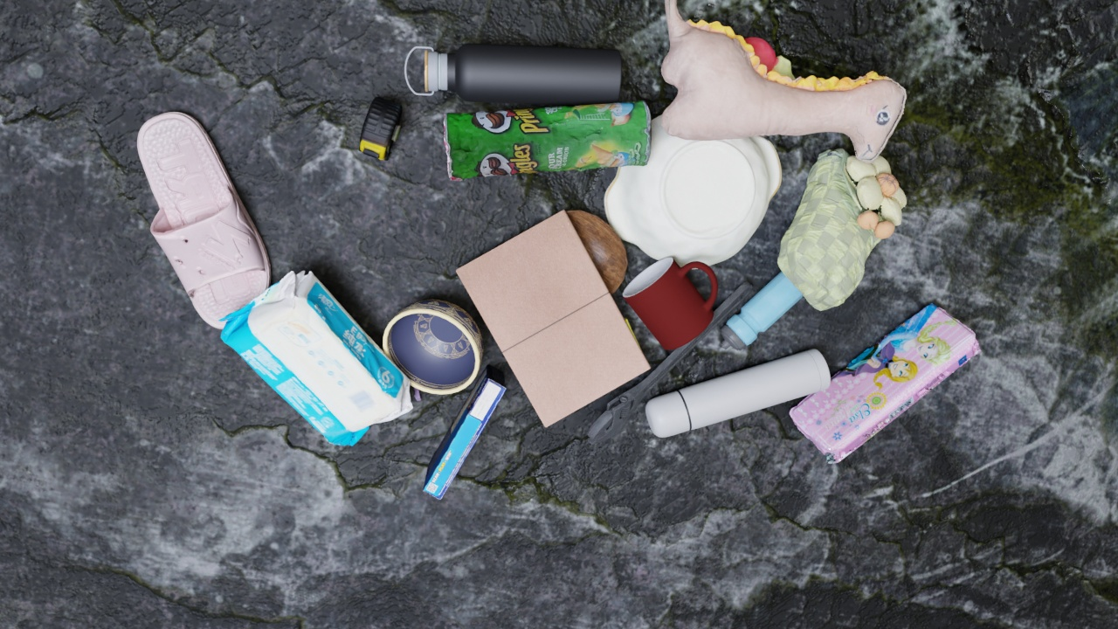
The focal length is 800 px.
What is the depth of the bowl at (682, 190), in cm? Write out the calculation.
Opposite edges: (749, 137), (683, 264)
Actual span across the view: about 16.6 cm
Span in pixels = sqrt((749 - 683)^2 + (264 - 137)^2) = 143 px
Distance from the camera = focal length * actual span / span in pixels = 800 * 16.6 / 143 = 92.9 cm
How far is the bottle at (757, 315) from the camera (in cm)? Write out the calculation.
Opposite edges: (726, 343), (792, 283)
Actual span across the view: about 10.8 cm
Span in pixels = sqrt((792 - 726)^2 + (343 - 283)^2) = 89 px
Distance from the camera = focal length * actual span / span in pixels = 800 * 10.8 / 89 = 97.1 cm
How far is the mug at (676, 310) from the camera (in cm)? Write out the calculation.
Opposite edges: (644, 324), (712, 269)
Actual span across the view: about 10.1 cm
Span in pixels = sqrt((712 - 644)^2 + (324 - 269)^2) = 87 px
Distance from the camera = focal length * actual span / span in pixels = 800 * 10.1 / 87 = 92.9 cm
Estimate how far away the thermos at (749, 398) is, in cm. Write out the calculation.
Opposite edges: (647, 421), (828, 366)
Actual span across the view: about 23.2 cm
Span in pixels = sqrt((828 - 647)^2 + (421 - 366)^2) = 189 px
Distance from the camera = focal length * actual span / span in pixels = 800 * 23.2 / 189 = 98.2 cm
